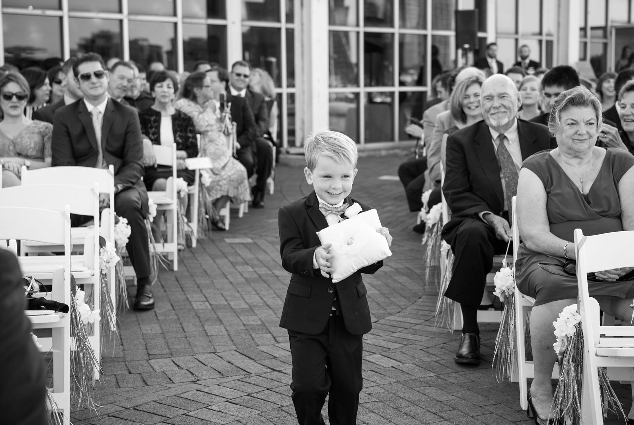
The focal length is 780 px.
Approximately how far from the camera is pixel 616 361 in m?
3.06

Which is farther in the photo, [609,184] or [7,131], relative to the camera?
[7,131]

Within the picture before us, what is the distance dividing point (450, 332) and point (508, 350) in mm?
1001

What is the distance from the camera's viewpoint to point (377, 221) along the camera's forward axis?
2.95 metres

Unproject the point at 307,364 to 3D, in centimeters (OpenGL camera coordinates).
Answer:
(-3, -58, -299)

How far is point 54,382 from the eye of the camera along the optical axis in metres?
3.59

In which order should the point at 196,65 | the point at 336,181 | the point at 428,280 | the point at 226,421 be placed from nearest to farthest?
the point at 336,181
the point at 226,421
the point at 428,280
the point at 196,65

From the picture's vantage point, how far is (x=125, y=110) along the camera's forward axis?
6405mm

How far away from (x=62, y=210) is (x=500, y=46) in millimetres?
16367

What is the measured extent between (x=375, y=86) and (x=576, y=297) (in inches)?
536

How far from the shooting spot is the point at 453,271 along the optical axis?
4698mm

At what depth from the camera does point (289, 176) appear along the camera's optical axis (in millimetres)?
13156

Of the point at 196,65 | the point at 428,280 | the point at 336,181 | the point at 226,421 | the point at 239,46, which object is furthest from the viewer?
the point at 239,46

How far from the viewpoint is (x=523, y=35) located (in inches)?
760

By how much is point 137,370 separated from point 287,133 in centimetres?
1138

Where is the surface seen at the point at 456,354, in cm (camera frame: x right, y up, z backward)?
(82, -83, -455)

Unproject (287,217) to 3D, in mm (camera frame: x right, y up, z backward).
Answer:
(-116, -18, -3062)

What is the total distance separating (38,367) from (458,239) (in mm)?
3576

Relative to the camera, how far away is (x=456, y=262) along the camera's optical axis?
184 inches

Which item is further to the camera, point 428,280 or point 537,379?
point 428,280

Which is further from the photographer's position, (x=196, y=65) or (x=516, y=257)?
(x=196, y=65)

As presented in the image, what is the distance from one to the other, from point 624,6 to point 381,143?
972cm

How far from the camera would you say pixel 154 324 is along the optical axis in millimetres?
5426
